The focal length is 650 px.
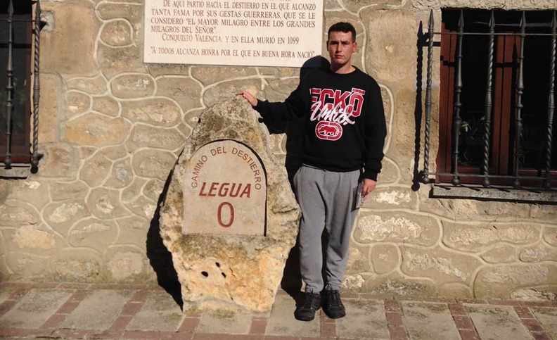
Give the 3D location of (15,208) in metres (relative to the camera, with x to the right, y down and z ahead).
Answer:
(-2.06, 0.30, 5.09)

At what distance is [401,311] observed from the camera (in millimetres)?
4668

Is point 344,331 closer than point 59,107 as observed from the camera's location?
Yes

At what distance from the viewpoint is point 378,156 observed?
4.49 metres

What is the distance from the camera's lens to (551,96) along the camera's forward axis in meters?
4.82

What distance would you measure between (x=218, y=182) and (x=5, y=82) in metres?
2.12

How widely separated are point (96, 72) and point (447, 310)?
3.19 m

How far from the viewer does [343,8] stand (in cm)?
493

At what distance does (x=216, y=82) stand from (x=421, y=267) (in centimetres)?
213

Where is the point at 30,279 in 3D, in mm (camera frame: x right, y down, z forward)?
(-1966, 865, 5152)

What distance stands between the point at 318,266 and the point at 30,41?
2.88 meters

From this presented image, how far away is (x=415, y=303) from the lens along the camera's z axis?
4848 mm

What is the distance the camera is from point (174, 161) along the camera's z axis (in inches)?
200

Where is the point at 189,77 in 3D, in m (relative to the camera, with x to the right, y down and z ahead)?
(-0.69, -0.71, 5.01)

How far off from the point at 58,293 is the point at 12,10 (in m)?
2.17

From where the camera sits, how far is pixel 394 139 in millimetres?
4984

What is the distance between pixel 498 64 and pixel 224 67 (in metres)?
2.13

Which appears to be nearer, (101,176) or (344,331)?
(344,331)

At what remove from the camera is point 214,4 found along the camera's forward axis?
494 centimetres

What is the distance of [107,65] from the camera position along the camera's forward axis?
503cm
